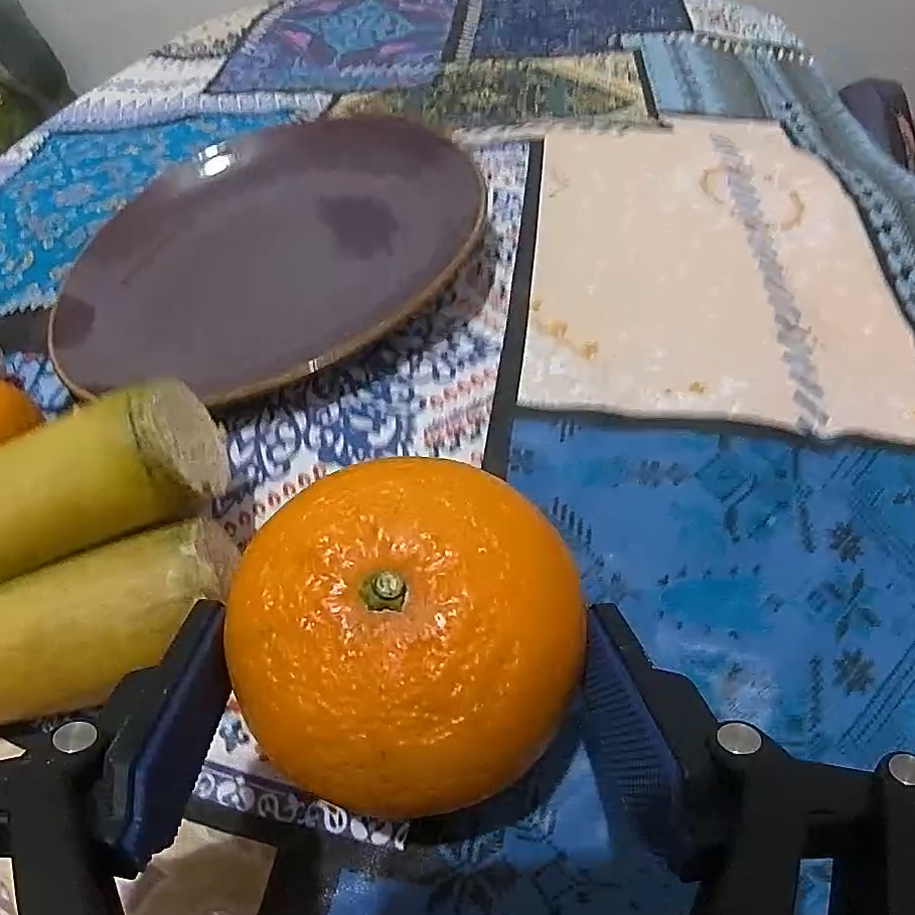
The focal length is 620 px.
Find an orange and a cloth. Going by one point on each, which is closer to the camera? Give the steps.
Orange: at (406, 624), depth ≈ 9.0 cm
Cloth: at (719, 333), depth ≈ 19.9 cm
Compare the depths: 9.0 < 19.9
Closer: orange
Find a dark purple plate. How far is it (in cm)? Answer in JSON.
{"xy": [277, 252], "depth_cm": 25.9}
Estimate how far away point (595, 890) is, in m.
0.106
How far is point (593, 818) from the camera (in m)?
0.118
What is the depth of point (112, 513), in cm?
14.1
